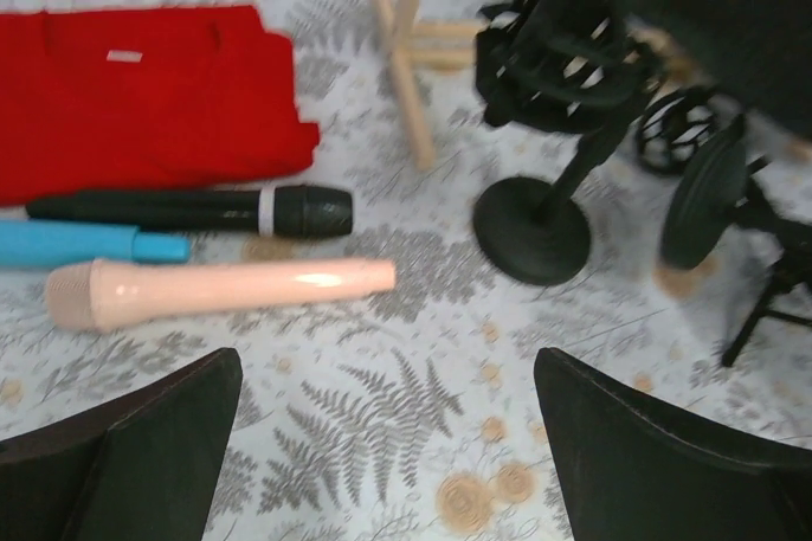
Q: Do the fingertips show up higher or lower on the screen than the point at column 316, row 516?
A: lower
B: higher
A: B
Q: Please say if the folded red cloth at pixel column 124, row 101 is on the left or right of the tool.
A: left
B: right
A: A
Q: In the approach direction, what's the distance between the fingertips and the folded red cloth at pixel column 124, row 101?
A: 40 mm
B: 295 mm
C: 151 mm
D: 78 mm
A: B
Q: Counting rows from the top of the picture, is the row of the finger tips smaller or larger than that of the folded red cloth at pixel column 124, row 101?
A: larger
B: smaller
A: A
